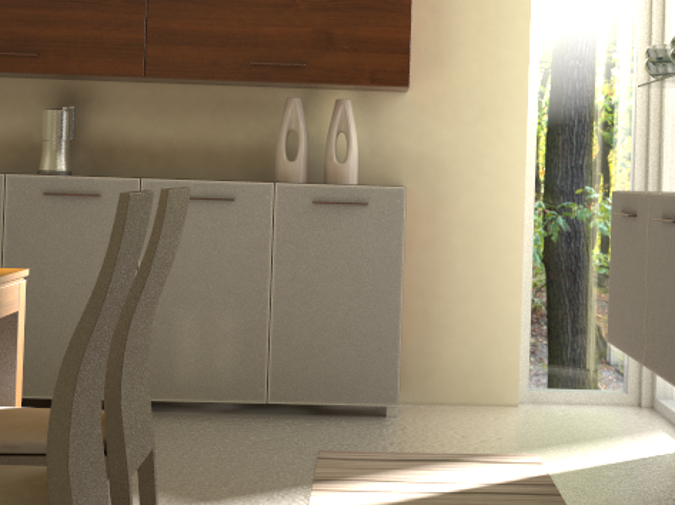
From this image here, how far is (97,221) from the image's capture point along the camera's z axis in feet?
18.4

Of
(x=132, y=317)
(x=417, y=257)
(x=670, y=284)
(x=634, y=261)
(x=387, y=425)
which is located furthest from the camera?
(x=417, y=257)

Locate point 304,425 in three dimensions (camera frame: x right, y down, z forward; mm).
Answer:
(-134, 726, 5419)

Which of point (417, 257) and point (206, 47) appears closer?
point (206, 47)

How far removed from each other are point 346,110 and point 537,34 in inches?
40.6

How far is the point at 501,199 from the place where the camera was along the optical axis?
5.90m

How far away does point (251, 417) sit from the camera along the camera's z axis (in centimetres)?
558

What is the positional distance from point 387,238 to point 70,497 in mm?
3466

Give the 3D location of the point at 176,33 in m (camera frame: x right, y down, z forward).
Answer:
(-0.70, -0.96, 5.54)

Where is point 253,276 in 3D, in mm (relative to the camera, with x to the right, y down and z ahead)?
(-365, 100, 5600)

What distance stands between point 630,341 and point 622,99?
6.58 ft

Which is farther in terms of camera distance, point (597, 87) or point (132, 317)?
point (597, 87)

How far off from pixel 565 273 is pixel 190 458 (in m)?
2.16

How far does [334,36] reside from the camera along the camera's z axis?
18.1 feet

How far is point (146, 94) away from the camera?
590cm

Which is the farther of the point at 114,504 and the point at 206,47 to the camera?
the point at 206,47

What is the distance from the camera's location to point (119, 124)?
5.91 meters

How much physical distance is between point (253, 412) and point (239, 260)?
68cm

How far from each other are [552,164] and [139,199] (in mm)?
3952

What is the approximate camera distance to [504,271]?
5.92 meters

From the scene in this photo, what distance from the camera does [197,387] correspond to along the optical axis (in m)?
5.63

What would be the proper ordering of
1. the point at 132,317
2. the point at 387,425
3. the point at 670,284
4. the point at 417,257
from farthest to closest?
the point at 417,257 > the point at 387,425 > the point at 670,284 > the point at 132,317

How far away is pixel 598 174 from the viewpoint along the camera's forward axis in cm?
600
